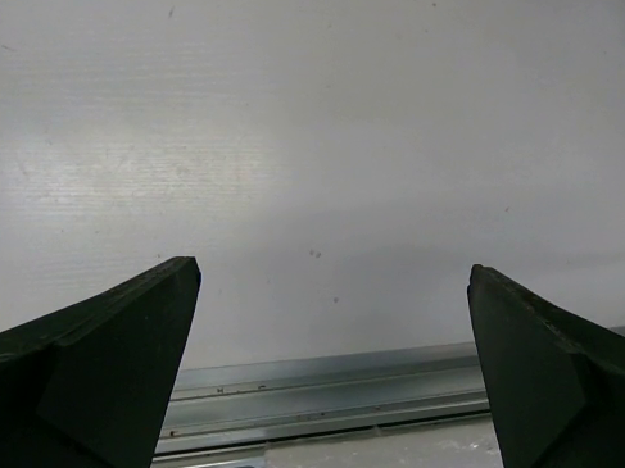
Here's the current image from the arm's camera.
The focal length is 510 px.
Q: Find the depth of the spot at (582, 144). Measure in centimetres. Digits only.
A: 41.3
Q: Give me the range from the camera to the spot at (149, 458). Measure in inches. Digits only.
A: 4.9
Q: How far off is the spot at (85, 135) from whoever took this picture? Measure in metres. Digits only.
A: 0.378
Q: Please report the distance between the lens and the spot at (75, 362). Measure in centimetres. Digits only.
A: 9.0
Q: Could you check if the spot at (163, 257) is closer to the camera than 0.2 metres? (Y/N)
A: N.
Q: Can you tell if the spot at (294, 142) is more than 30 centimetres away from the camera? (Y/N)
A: Y.
